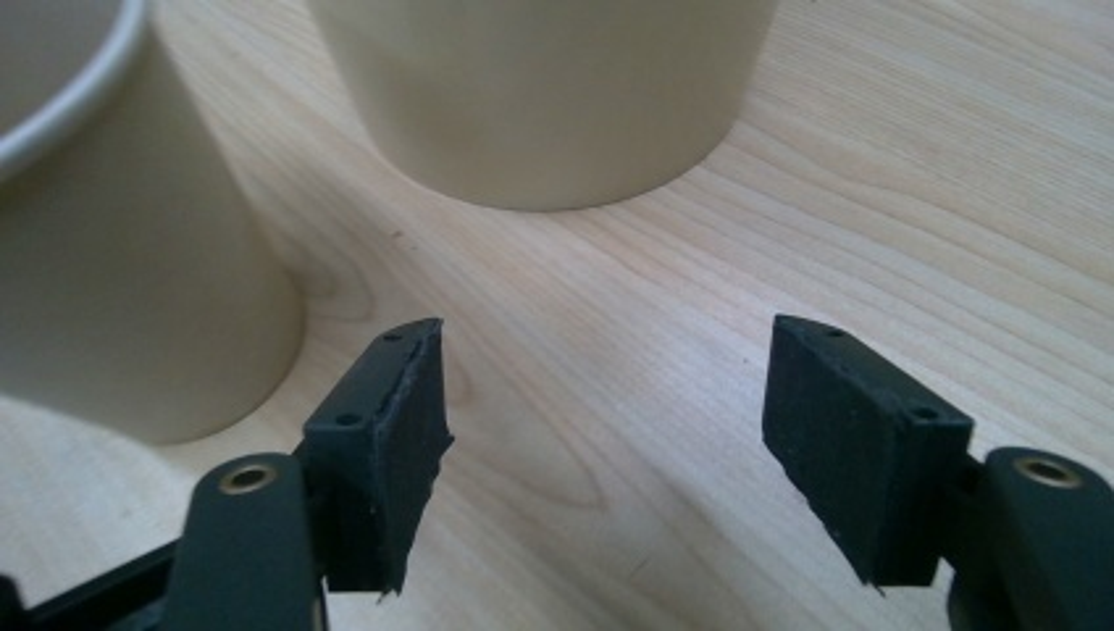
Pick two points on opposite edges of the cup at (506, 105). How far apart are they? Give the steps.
Actual size: about 11.0 cm
Edge pixels: (358, 105), (736, 105)
Size in pixels = 736 - 358 = 378 px
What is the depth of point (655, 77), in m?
0.135
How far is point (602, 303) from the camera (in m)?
0.151
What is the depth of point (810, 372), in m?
0.082
